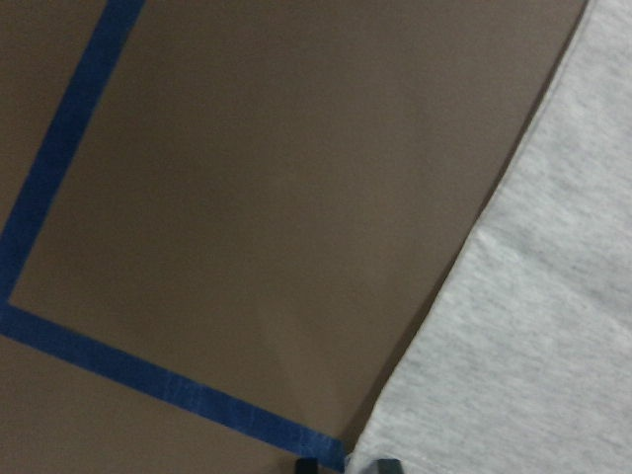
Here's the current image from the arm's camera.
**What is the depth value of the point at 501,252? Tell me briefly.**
Around 0.156 m.

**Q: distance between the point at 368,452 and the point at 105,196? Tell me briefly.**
0.121 m

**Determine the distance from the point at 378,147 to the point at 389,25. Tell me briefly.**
It comes to 0.039 m.

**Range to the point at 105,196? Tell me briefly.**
The depth is 0.144 m.

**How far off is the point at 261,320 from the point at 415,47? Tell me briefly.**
Estimated: 0.103 m.

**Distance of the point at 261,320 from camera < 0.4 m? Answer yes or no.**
Yes

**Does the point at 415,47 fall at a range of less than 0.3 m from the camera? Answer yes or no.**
Yes

